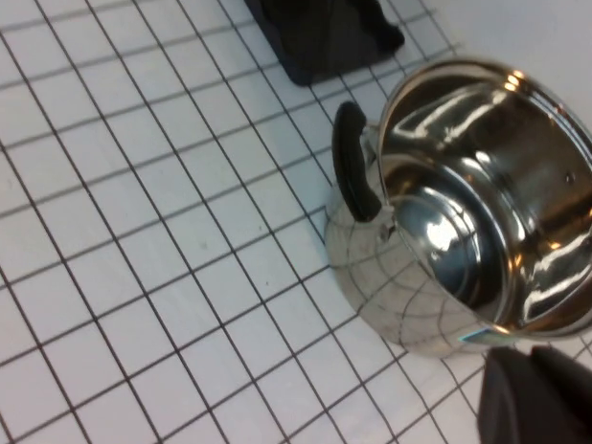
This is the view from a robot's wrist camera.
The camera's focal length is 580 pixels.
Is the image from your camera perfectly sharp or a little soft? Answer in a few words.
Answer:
A little soft
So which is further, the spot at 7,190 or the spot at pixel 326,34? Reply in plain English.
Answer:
That would be the spot at pixel 326,34.
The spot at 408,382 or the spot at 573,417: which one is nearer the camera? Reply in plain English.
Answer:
The closer one is the spot at 573,417.
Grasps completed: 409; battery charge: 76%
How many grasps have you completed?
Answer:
I have completed 409 grasps.
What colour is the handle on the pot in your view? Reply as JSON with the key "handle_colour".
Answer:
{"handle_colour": "black"}
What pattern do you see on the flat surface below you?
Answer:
The surface has a grid of dark lines forming white squares.
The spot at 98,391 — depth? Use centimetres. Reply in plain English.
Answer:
It's roughly 39.5 cm from the lens.
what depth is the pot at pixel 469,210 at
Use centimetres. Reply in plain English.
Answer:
Maybe 51.9 cm.
